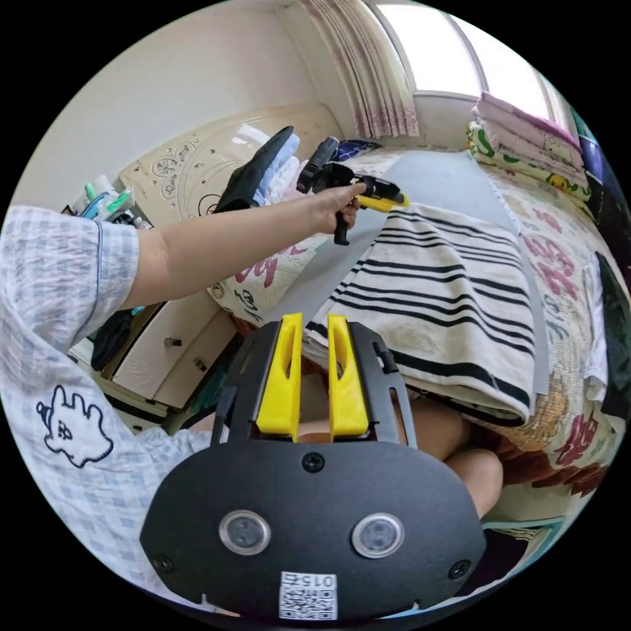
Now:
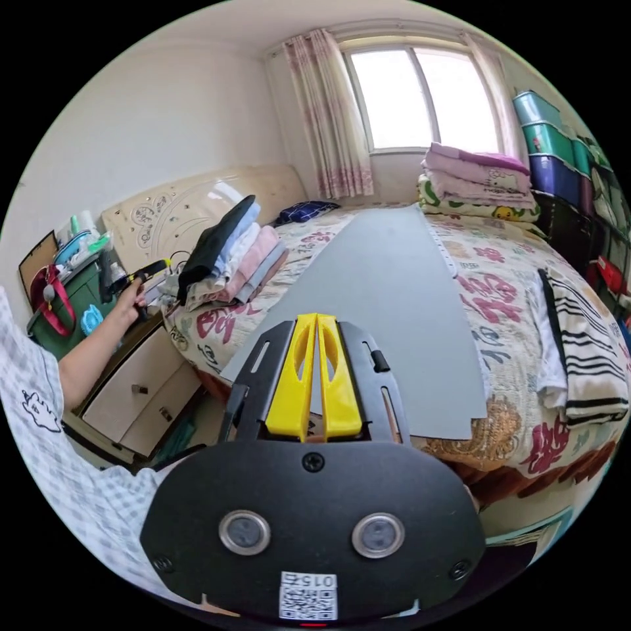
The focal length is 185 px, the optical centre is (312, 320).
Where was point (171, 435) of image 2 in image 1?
[205, 385]
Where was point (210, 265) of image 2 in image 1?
[249, 199]
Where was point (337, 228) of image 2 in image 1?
[383, 167]
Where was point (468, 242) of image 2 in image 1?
[526, 201]
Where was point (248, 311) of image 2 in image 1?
[292, 251]
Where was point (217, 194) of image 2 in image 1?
[241, 138]
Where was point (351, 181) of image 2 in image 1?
[394, 121]
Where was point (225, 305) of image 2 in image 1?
hidden
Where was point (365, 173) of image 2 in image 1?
[409, 113]
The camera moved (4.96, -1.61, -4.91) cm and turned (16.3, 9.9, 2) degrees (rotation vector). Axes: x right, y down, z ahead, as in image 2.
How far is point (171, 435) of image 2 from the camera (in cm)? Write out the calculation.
In image 1: (205, 385)
Lens distortion: too large to triangulate
Depth ≈ 65.0 cm
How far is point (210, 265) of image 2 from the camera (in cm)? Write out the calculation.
In image 1: (249, 199)
Lens distortion: too large to triangulate
Depth ≈ 43.1 cm
